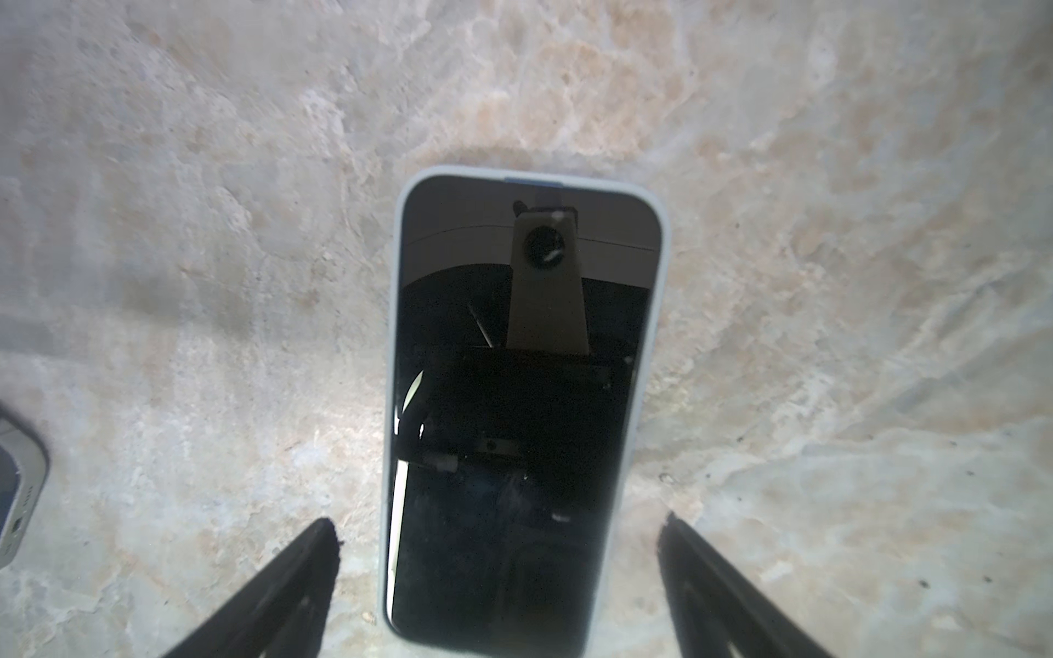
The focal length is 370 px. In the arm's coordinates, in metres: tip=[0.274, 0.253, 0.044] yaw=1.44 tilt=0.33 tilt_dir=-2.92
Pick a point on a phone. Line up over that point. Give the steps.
Phone: at (528, 272)
Going straight down, the gripper lands at: (505, 480)
Offset right in the picture ≈ 0.007 m
Offset up in the picture ≈ 0.063 m
Picture right, in the arm's axes = (cos(yaw), sin(yaw)) = (cos(1.44), sin(1.44)) = (0.130, 0.991)
Picture up, in the arm's axes = (-sin(yaw), cos(yaw)) = (-0.991, 0.130)
Move = offset right × picture right + offset up × picture up = 0.007 × (0.130, 0.991) + 0.063 × (-0.991, 0.130) = (-0.062, 0.015) m
New position = tip + move = (0.274, 0.253) + (-0.062, 0.015) = (0.212, 0.268) m
Distance to move = √((-0.062)² + 0.015²) = 0.064 m
Lined up already (within 0.02 m)? 0.064 ≥ 0.02, so no
